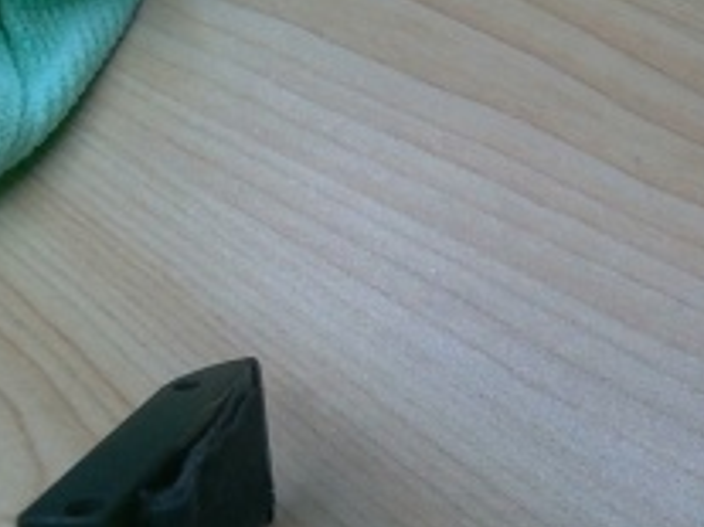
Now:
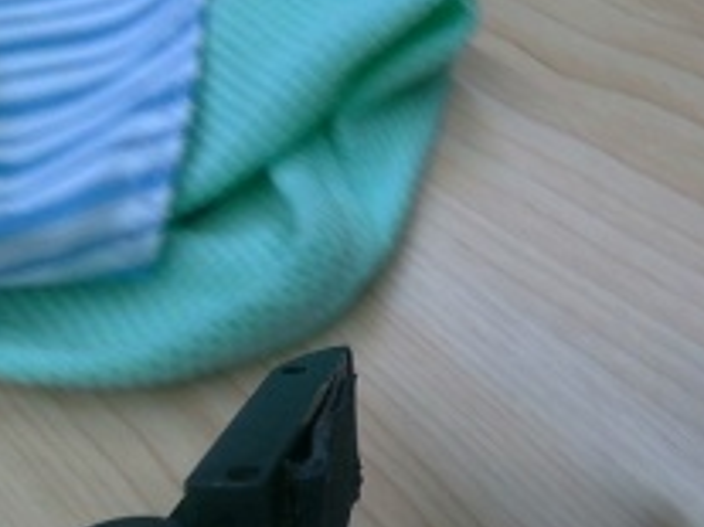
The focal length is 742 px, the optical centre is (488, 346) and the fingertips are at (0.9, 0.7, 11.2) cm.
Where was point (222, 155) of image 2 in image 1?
out of view
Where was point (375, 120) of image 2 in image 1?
[54, 7]
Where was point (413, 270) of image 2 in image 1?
[85, 151]
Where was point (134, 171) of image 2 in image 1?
out of view
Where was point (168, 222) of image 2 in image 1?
out of view
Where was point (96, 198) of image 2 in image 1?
out of view
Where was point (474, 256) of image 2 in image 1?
[153, 135]
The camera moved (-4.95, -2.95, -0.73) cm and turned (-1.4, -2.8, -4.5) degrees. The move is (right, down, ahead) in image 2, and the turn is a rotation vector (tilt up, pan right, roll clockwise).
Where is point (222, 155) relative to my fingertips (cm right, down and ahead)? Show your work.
In image 1: out of view, so can't triangulate
Estimated depth ≈ 13.8 cm
Right of the camera = (x - centre x) * depth / focal length = (222 - 488) * 13.8 / 742 = -4.9 cm
Down from the camera = (y - centre y) * depth / focal length = (155 - 346) * 13.8 / 742 = -3.6 cm
Offset = (right, down, depth) - fingertips = (-4.9, -3.6, 13.8) - (0.9, 0.7, 11.2) = (-5.8, -4.3, 2.6) cm
If I closed now, would that point be between the fingertips? no
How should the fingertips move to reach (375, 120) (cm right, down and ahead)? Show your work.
In image 1: (54, 7)
Lens distortion: small
With the camera's turn undone = (54, 7) rotated by (1.4, 2.8, 4.5) degrees = (124, -37)
Parallax in x = 124 - 375 = -251 px
Pixels from centre = 124 - 488 = -364 px
Depth = (focal length * move right - pixels from centre * move ahead) / parallax = (742 * (-4.95) - (-364) * (-0.73)) / (-251) = (-3672.9 - 265.72) / (-251) = -3938.62 / (-251) = 15.7 cm
Right of the camera = (x - centre x) * depth / focal length = (375 - 488) * 15.7 / 742 = -2.4 cm
Down from the camera = (y - centre y) * depth / focal length = (120 - 346) * 15.7 / 742 = -4.8 cm
Offset = (right, down, depth) - fingertips = (-2.4, -4.8, 15.7) - (0.9, 0.7, 11.2) = (-3.3, -5.5, 4.5) cm
If I closed now, would that point be between the fingertips? no
